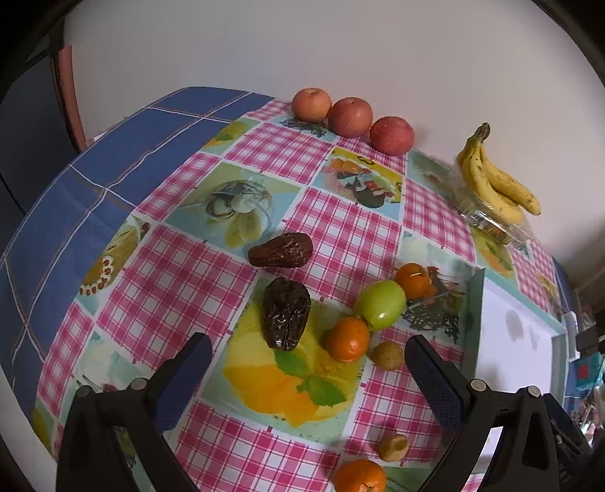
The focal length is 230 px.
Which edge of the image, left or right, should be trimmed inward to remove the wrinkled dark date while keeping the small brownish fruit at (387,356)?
left

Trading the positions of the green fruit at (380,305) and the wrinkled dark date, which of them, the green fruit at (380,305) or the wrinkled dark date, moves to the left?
the green fruit

